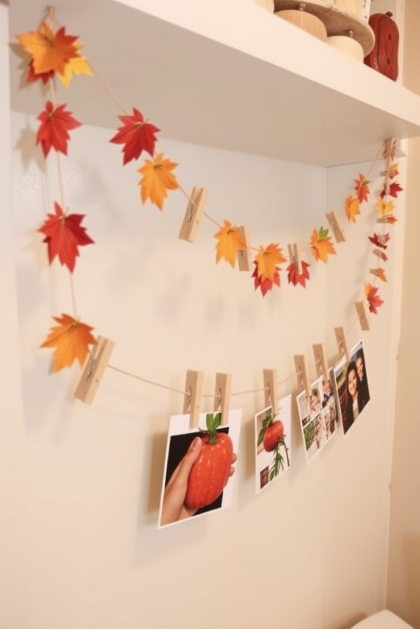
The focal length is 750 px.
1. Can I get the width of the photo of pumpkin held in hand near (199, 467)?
Around 87 mm
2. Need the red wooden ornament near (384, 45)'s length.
Around 88 mm
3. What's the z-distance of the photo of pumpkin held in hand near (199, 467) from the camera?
Around 911 mm
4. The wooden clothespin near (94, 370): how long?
Around 69 mm
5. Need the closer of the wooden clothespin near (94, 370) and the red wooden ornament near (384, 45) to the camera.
The wooden clothespin
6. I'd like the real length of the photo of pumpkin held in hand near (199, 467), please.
Around 140 mm
